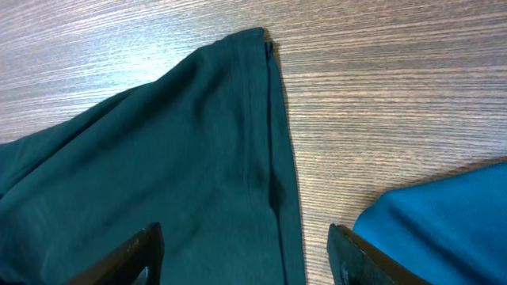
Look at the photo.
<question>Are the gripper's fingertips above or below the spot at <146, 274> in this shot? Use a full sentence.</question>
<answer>The gripper's fingertips appear above the spot at <146, 274> in the shot.</answer>
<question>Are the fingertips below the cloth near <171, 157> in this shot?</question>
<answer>Yes.</answer>
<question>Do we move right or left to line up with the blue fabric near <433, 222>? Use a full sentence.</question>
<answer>To grasp the blue fabric near <433, 222>, the jaws have to slide right.</answer>
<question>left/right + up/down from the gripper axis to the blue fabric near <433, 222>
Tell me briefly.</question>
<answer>The gripper should go 103 mm right and 31 mm down.</answer>
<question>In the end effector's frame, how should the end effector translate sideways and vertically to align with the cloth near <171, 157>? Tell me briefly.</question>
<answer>Move the gripper 67 mm left and 30 mm down.</answer>
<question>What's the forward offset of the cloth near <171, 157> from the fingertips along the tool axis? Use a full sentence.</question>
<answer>Projected onto the approach axis, the distance from the fingertips to the cloth near <171, 157> comes to 117 mm.</answer>
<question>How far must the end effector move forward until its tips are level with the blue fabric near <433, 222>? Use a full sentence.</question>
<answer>Measured along the approach axis, the fingertips are short of the blue fabric near <433, 222> by 41 mm.</answer>
